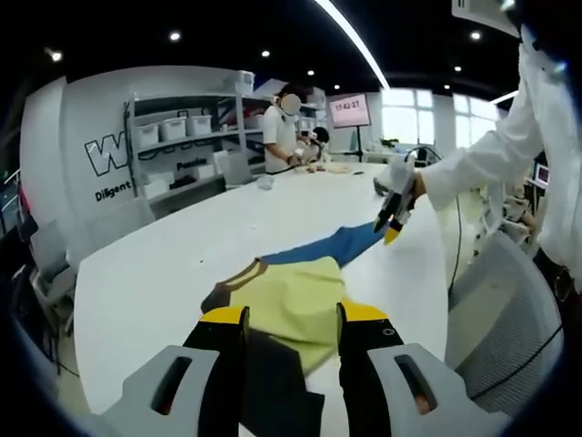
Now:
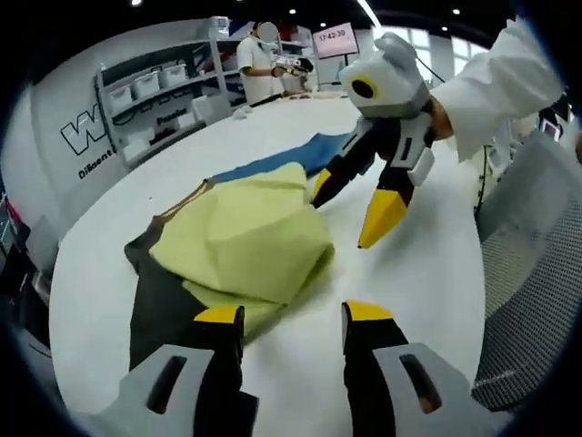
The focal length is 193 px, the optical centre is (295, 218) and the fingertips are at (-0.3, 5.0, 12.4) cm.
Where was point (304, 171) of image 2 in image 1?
[337, 264]
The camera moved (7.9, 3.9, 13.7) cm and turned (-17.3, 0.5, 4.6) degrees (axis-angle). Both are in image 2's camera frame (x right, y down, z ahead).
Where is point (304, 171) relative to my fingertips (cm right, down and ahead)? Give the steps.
Match in image 1: (337, 264)
Lens distortion: too large to triangulate
Depth by eye ≈ 27.3 cm
Right of the camera = (x − centre x) × depth ÷ focal length = (304 − 295) × 27.3 ÷ 193 = 1.3 cm
Down from the camera = (y − centre y) × depth ÷ focal length = (171 − 218) × 27.3 ÷ 193 = -6.6 cm
Offset = (right, down, depth) − fingertips = (1.3, -6.6, 27.3) − (-0.3, 5.0, 12.4) = (1.6, -11.6, 14.9) cm
Would the fingertips close on that exact spot? no
